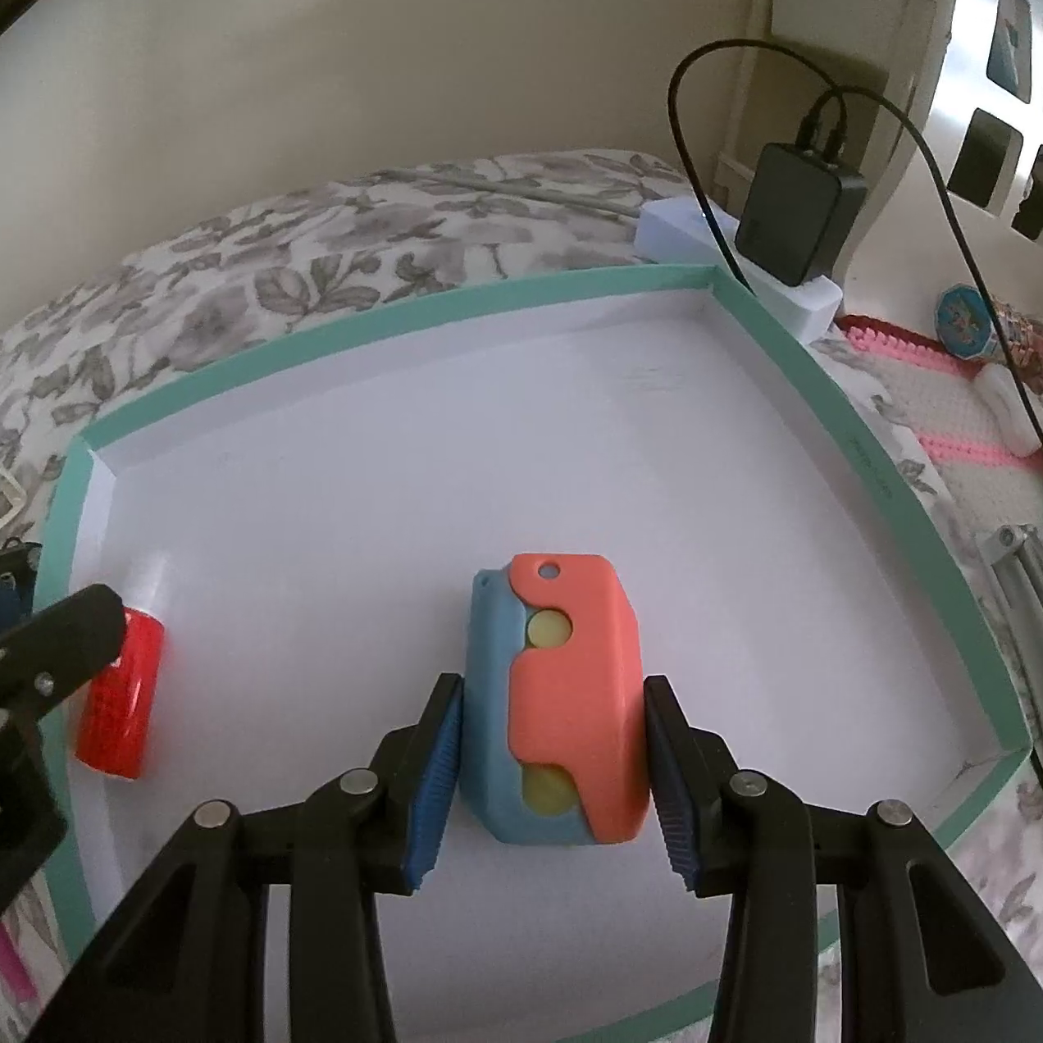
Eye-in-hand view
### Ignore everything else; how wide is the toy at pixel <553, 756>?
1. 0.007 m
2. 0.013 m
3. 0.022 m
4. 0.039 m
4.

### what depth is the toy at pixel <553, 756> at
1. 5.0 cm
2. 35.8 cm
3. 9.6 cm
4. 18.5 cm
3.

